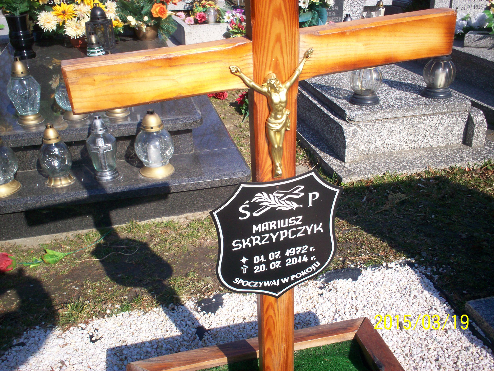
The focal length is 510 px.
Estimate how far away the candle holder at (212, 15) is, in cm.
522.1
